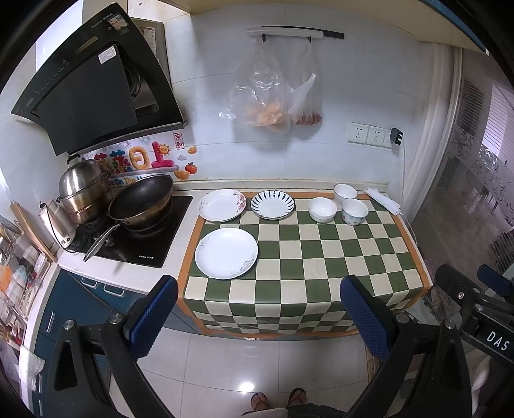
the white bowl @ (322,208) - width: 11 cm.
